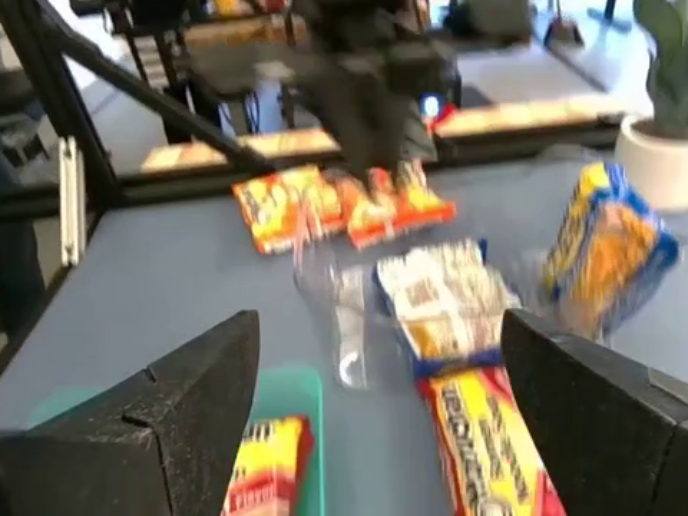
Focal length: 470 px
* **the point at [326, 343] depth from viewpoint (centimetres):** 40.3
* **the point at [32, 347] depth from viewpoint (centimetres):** 43.9
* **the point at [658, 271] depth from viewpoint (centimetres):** 28.7
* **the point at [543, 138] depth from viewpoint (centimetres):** 62.5
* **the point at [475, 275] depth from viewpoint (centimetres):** 39.7
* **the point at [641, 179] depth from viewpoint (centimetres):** 48.5
